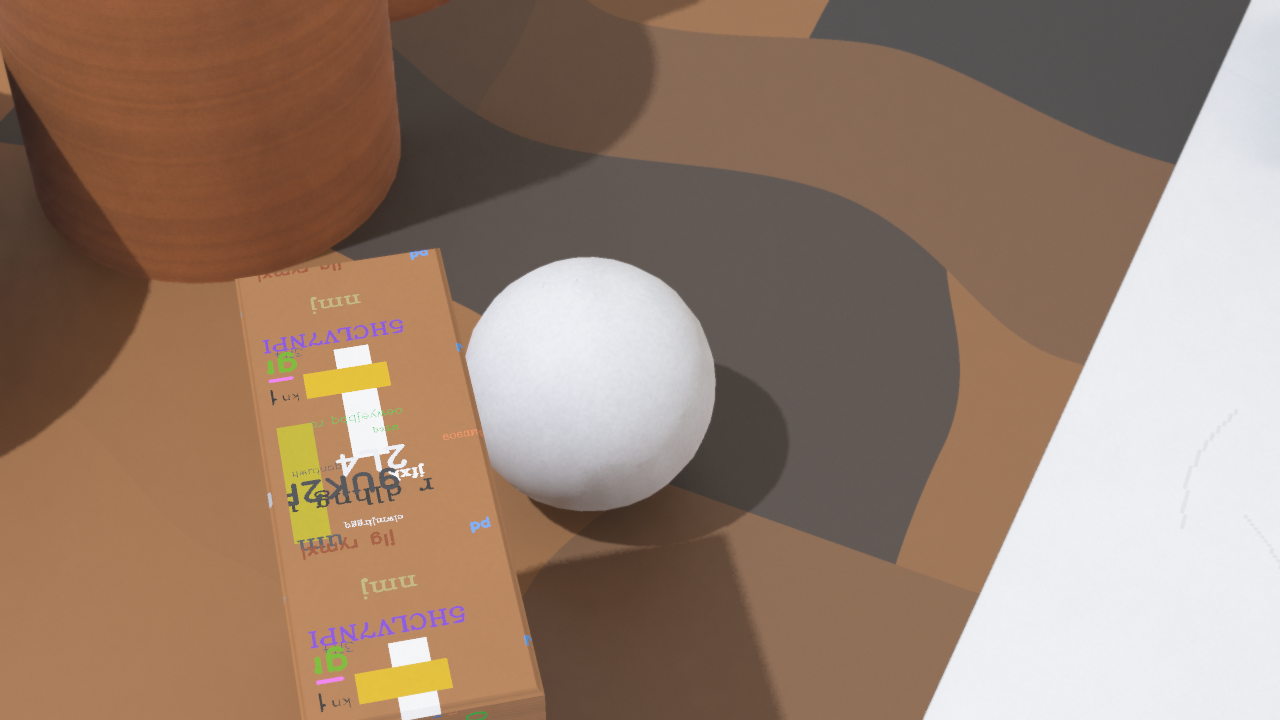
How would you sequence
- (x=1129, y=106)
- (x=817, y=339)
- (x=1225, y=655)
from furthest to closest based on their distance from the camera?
(x=1129, y=106) > (x=817, y=339) > (x=1225, y=655)

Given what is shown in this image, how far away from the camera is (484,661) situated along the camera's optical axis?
11.57 inches

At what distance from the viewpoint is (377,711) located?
0.948ft

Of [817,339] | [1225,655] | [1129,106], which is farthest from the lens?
[1129,106]

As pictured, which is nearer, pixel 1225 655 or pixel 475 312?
pixel 1225 655

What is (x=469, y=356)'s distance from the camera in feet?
1.326

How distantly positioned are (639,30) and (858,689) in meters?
0.171

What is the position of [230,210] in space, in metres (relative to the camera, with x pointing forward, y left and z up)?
(0.445, 0.075, 0.027)

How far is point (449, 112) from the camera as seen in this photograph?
0.490 metres

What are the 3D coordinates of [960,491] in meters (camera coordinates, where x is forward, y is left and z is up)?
(0.423, -0.056, -0.023)

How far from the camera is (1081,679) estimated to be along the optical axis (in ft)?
1.300

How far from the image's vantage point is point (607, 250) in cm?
46.3

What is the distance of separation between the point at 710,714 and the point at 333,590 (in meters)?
0.106

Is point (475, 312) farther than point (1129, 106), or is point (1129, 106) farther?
point (1129, 106)

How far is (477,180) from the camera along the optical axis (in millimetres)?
477

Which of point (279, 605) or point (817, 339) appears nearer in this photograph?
point (279, 605)

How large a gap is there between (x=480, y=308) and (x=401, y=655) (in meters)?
0.165

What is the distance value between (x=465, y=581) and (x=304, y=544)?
2.1 cm

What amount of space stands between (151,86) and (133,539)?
7.8 centimetres

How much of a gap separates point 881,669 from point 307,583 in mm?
127

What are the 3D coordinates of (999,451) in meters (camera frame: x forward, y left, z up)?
(0.429, -0.063, -0.016)

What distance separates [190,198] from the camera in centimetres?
44.1

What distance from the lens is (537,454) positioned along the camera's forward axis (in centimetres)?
39.5
